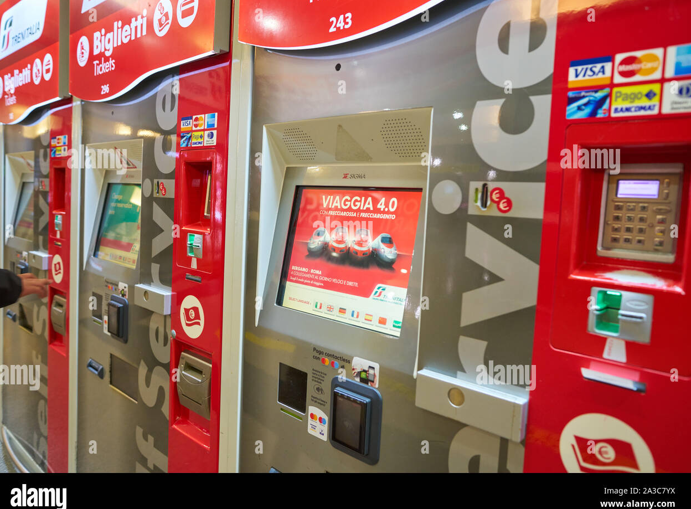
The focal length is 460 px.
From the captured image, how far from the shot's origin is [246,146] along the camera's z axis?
184 centimetres

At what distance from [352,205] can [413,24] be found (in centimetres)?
62

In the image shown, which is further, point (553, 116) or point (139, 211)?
point (139, 211)

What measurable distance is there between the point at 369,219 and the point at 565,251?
2.28 ft

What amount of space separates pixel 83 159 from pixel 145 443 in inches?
69.3

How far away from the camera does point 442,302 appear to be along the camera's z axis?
1.33 metres

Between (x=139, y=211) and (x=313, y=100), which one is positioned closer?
(x=313, y=100)

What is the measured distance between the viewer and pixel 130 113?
8.06 ft

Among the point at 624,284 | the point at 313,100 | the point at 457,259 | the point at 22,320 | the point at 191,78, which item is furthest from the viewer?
the point at 22,320

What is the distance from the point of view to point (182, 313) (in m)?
2.15

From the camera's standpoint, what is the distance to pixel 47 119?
3258 millimetres

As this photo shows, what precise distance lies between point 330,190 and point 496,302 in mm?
795

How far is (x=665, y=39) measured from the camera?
38.4 inches

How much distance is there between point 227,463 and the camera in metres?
1.94

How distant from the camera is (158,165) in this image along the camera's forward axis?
2295 mm

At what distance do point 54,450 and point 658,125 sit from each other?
12.8 ft

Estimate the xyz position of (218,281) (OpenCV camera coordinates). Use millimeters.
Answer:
(-542, 113, 1966)

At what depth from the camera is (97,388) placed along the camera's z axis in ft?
9.24

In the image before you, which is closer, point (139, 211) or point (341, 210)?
point (341, 210)

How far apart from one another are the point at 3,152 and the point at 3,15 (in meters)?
1.10

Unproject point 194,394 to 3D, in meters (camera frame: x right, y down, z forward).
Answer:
(-0.68, 0.63, 2.08)

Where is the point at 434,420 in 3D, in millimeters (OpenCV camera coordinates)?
(264, 490, 1360)

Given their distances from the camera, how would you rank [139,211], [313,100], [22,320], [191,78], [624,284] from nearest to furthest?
[624,284] < [313,100] < [191,78] < [139,211] < [22,320]
